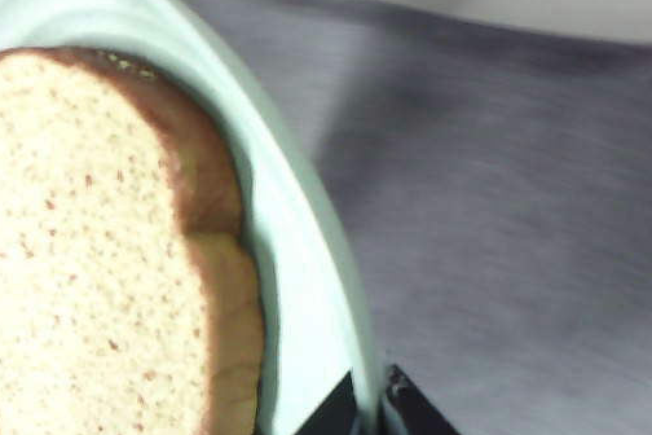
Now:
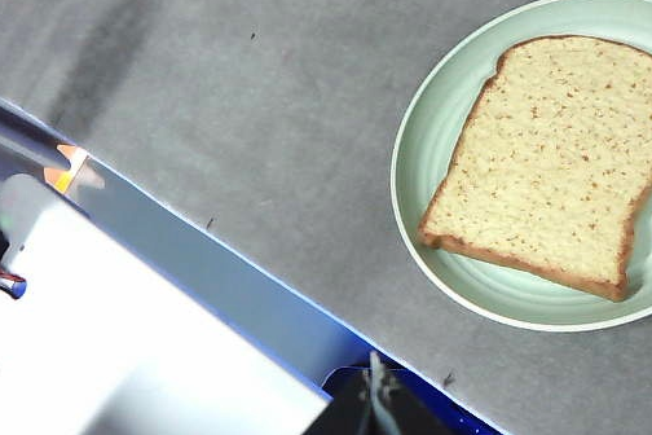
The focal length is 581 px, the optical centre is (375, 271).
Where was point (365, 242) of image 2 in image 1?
hidden
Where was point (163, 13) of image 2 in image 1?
hidden
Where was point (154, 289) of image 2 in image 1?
out of view
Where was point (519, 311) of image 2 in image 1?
out of view
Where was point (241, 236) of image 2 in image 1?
hidden
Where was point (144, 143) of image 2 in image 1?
hidden
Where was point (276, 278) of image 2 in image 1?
out of view
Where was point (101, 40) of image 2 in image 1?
out of view
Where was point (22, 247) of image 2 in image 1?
out of view
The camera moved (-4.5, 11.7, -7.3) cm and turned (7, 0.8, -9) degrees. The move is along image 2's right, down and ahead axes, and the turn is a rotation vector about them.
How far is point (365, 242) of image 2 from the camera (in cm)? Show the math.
In image 1: hidden, so can't triangulate
Depth ≈ 38.1 cm
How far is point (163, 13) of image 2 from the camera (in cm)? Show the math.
In image 1: hidden, so can't triangulate
Depth ≈ 51.8 cm
